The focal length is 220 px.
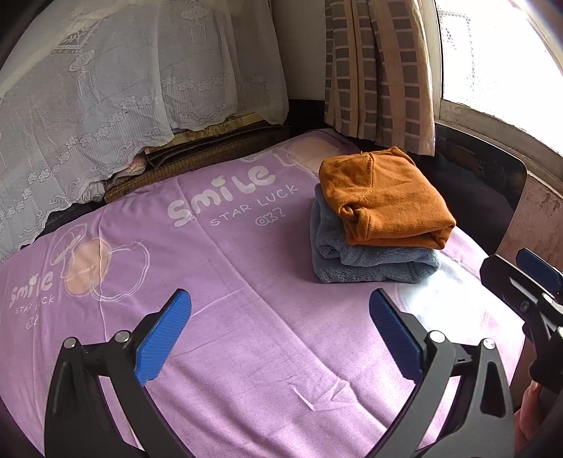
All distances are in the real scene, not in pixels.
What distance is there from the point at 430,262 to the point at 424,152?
302 millimetres

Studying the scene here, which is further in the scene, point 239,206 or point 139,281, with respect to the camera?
point 239,206

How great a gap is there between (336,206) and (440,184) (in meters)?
0.562

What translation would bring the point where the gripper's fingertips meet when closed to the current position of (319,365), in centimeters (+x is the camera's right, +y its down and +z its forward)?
(4.1, 10.2, 5.8)

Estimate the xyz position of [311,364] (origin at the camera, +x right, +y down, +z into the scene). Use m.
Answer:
(0.033, 0.136, 0.190)

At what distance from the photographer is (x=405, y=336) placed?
6.9 centimetres

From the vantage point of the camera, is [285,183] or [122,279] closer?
[122,279]

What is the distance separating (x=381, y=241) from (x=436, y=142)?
470 mm

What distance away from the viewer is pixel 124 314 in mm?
241

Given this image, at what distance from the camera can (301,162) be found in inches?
19.37

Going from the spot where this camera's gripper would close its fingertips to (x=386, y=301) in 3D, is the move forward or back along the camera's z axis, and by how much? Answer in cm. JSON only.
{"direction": "back", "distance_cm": 3.6}

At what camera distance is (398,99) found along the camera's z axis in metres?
0.383

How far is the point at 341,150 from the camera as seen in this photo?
552mm

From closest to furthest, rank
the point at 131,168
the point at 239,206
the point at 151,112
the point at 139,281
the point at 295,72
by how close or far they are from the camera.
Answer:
1. the point at 139,281
2. the point at 239,206
3. the point at 151,112
4. the point at 131,168
5. the point at 295,72

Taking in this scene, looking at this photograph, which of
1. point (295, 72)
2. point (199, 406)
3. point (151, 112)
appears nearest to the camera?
point (199, 406)

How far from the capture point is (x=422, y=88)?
0.311m

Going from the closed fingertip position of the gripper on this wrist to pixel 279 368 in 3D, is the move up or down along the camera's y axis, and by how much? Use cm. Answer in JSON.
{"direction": "down", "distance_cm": 10.5}

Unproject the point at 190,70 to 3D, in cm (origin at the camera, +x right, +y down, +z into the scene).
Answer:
(-27.3, -48.9, 48.3)

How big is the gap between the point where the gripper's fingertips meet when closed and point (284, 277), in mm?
162

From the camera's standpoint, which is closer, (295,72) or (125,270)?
(125,270)

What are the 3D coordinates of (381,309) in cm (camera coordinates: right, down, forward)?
(5.1, 3.9, 9.6)

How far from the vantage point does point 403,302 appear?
231 mm

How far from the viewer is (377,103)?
44.0 centimetres

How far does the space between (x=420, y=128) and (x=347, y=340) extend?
0.452 m

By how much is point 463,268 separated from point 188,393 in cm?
41.1

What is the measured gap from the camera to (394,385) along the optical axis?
6.06 inches

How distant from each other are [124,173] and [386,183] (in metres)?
0.714
